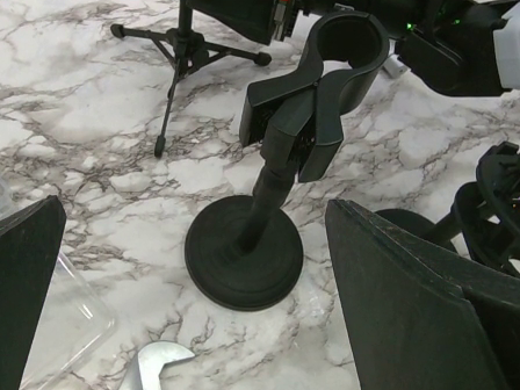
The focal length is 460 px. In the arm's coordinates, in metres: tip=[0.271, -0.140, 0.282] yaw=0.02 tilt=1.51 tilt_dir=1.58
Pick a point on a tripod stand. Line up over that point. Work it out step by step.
Tripod stand: pixel (192, 51)
Going straight down, the gripper lands at: (169, 372)
Gap right in the picture ≈ 0.004 m
Gap up in the picture ≈ 0.301 m
Picture right, in the arm's axes = (cos(yaw), sin(yaw)) = (cos(0.02), sin(0.02)) = (1.000, 0.020)
Picture up, in the arm's axes = (-sin(yaw), cos(yaw)) = (-0.020, 1.000)
Move = gap right * picture right + gap up * picture up = 0.004 * (1.000, 0.020) + 0.301 * (-0.020, 1.000) = (-0.002, 0.301) m
Target = tip + move = (0.271, -0.140) + (-0.002, 0.301) = (0.269, 0.161) m
Length of the move = sqrt((-0.002)^2 + 0.301^2) = 0.301 m
Lined up to begin with (within 0.02 m)? 0.301 >= 0.02, so no
